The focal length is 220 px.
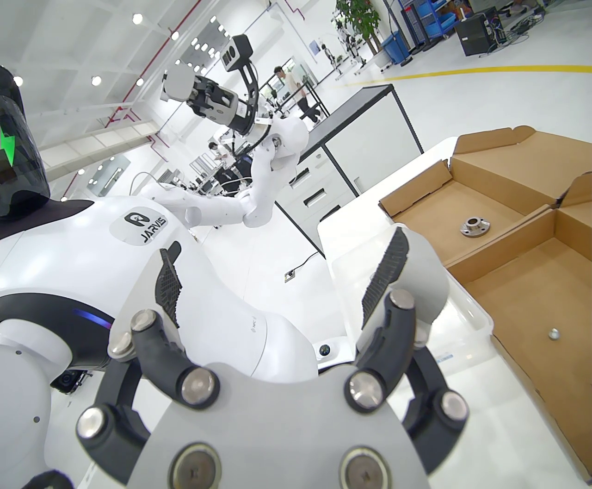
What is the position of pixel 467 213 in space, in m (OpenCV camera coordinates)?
(0.452, -0.062, 0.517)

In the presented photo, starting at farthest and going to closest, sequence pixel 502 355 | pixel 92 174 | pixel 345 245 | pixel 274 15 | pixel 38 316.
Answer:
pixel 92 174 → pixel 274 15 → pixel 345 245 → pixel 502 355 → pixel 38 316

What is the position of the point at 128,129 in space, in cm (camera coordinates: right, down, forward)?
(-385.3, -271.2, 536.0)

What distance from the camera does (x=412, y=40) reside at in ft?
10.290

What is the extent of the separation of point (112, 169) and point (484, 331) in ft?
23.770

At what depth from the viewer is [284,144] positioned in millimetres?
466

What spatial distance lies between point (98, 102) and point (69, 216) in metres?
6.321

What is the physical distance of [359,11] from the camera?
296.5 cm

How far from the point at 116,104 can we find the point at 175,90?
6.466 m

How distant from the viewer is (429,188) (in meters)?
0.636

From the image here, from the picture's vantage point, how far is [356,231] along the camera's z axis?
0.786m

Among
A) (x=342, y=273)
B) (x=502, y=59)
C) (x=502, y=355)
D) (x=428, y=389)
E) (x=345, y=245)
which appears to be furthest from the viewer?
(x=502, y=59)

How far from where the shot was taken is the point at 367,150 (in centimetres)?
99.2

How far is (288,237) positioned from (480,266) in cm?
257.1

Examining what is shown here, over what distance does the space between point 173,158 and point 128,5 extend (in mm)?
3130

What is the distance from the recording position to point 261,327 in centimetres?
48.8

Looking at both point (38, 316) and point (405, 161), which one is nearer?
point (38, 316)

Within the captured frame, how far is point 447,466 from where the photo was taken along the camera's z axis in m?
0.273

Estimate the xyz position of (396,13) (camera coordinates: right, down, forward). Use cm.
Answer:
(164.0, -327.5, 290.4)

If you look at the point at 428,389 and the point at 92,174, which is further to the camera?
the point at 92,174

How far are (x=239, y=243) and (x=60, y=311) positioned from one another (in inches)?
148.65

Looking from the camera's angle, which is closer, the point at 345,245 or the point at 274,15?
the point at 345,245

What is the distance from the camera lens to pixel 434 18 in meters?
2.891
